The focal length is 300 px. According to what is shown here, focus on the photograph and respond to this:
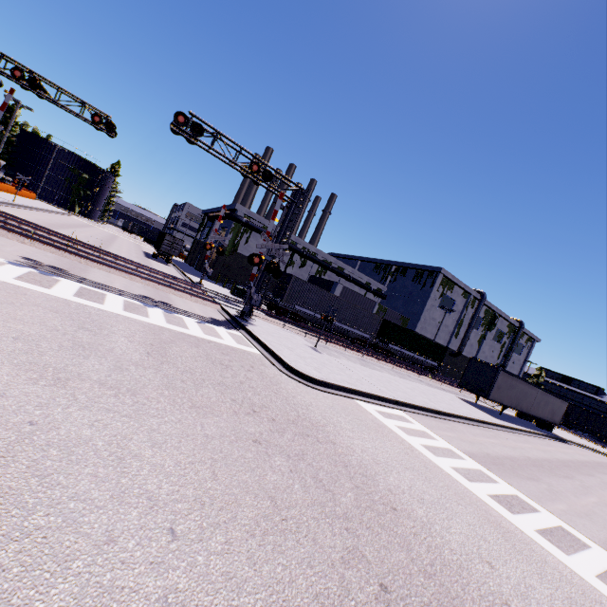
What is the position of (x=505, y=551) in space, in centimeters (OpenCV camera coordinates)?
(357, 440, 538)

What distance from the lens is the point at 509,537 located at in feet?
19.6

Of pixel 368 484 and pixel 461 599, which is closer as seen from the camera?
pixel 461 599

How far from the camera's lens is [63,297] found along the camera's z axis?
8766 mm

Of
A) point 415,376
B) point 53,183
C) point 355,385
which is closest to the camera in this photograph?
point 355,385

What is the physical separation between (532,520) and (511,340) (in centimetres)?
6838

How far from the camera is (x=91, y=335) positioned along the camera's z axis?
22.9 feet

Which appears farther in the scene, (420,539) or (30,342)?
(30,342)

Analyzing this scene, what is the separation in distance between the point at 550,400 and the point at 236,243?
3983cm

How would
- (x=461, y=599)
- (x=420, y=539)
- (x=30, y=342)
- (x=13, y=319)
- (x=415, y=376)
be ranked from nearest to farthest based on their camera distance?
(x=461, y=599) → (x=420, y=539) → (x=30, y=342) → (x=13, y=319) → (x=415, y=376)

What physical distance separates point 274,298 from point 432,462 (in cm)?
2157

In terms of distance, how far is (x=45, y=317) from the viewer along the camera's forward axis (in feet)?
22.6

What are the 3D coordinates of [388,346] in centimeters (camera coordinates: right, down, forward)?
(966, 491, 3453)

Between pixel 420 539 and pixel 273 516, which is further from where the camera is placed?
pixel 420 539

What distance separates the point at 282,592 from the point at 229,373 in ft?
19.2

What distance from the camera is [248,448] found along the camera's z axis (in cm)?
516

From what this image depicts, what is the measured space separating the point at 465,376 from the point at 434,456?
67.2ft

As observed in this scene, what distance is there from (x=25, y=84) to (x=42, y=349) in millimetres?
22919

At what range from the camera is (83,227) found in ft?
134

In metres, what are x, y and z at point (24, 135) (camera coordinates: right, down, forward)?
(-58.32, -35.15, 63.38)

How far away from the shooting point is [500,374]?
24625 millimetres

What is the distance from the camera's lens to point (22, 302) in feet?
23.5

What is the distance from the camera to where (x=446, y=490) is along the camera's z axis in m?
6.85
